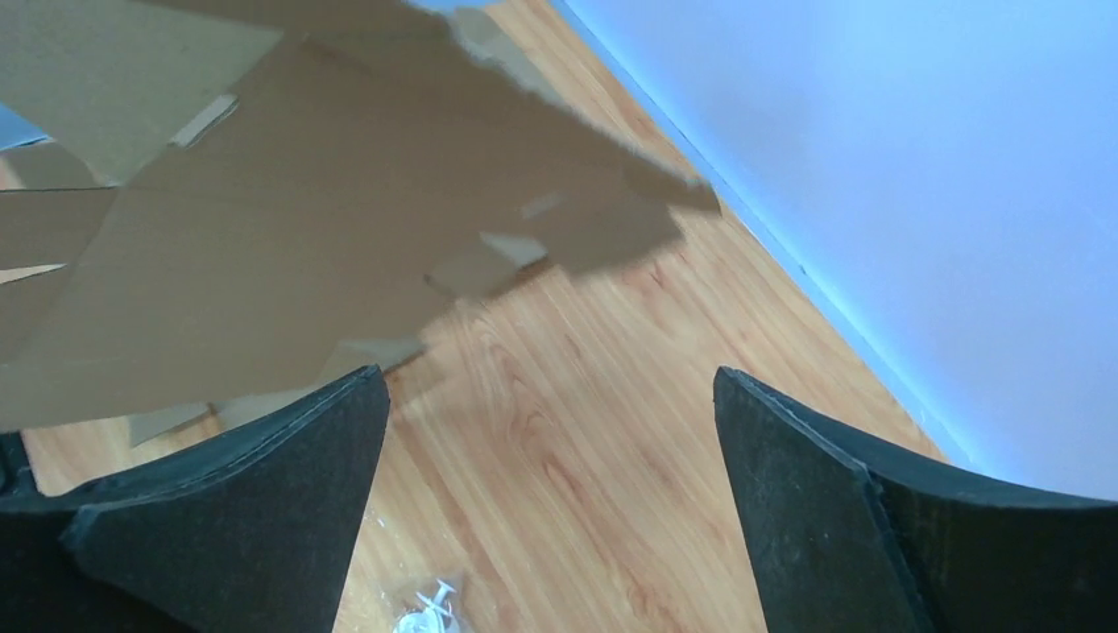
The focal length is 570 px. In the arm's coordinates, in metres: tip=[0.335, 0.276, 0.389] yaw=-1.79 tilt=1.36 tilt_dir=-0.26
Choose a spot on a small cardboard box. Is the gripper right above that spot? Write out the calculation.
Small cardboard box: at (319, 161)
Where the gripper would land: (479, 537)
Offset right in the picture ≈ -0.069 m
Offset up in the picture ≈ 0.076 m
Picture right, in the arm's axes = (cos(yaw), sin(yaw)) = (cos(-1.79), sin(-1.79)) = (-0.217, -0.976)
Picture up, in the arm's axes = (-sin(yaw), cos(yaw)) = (0.976, -0.217)
Move = offset right · picture right + offset up · picture up = -0.069 · (-0.217, -0.976) + 0.076 · (0.976, -0.217) = (0.089, 0.051) m
Goal = tip + move = (0.335, 0.276) + (0.089, 0.051) = (0.424, 0.327) m
Distance to move = √(0.089² + 0.051²) = 0.103 m
Lined up (within 0.02 m)? 0.103 ≥ 0.02, so no
